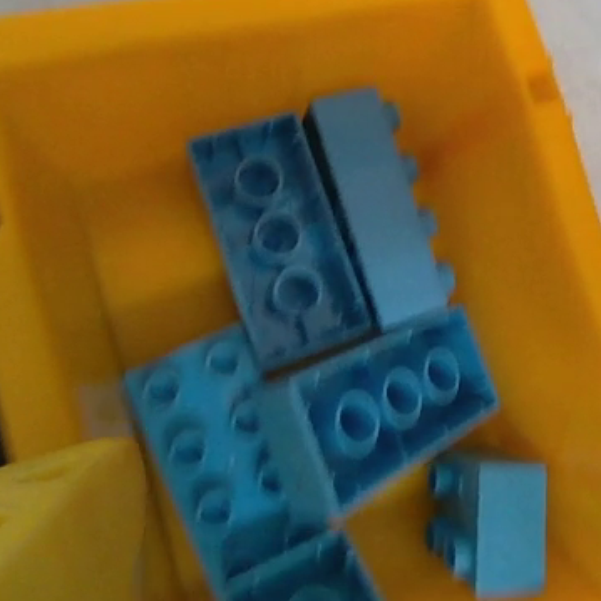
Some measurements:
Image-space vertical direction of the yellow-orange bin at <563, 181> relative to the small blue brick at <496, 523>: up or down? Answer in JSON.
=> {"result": "up"}
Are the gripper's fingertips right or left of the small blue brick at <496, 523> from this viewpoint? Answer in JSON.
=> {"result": "left"}
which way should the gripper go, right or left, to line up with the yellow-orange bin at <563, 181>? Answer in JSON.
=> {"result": "right"}
